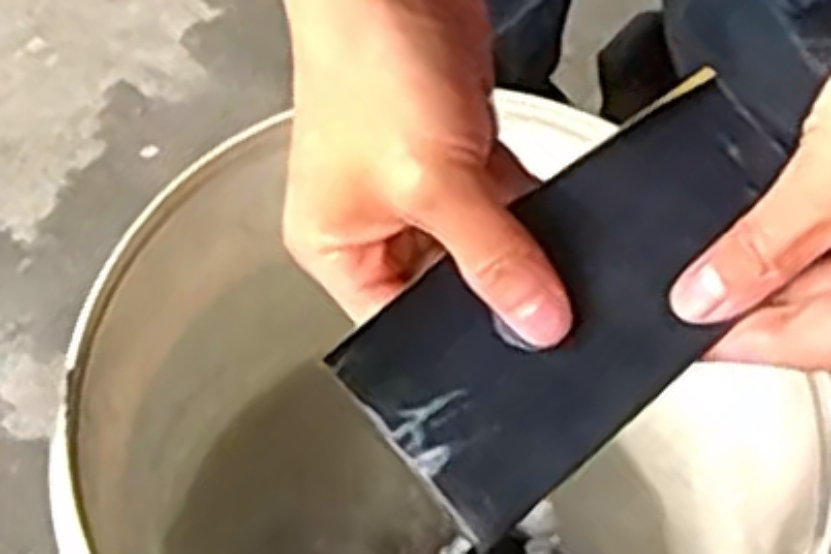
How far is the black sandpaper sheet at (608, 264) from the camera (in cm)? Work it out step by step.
Endpoints: (398, 456), (782, 136)
Actual size ≈ 14.5 cm
Size in the image = √((782 - 398)² + (456 - 136)²) = 500 px
Focal length ≈ 1310 px
Distance from the camera = focal length × actual size / size in the image = 1310 × 14.5 / 500 = 38.0 cm
